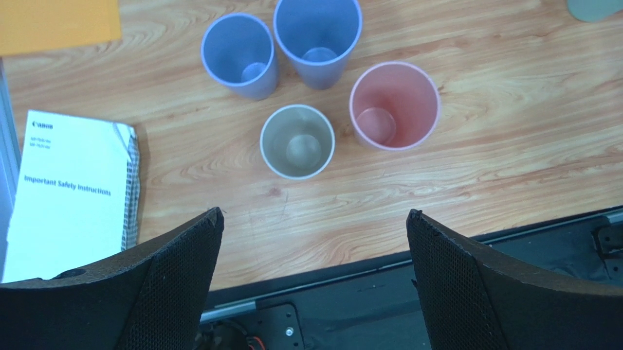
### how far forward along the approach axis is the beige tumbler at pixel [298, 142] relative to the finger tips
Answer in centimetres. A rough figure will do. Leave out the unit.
24

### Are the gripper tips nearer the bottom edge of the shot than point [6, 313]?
no

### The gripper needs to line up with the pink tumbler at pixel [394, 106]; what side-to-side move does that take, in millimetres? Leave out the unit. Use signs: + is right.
99

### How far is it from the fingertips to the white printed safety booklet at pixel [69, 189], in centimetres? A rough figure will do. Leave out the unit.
45

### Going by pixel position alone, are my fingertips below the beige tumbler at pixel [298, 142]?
yes

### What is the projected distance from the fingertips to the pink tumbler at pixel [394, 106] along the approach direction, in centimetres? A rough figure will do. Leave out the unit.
25

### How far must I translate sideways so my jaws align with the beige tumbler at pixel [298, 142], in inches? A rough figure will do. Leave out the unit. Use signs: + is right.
-1

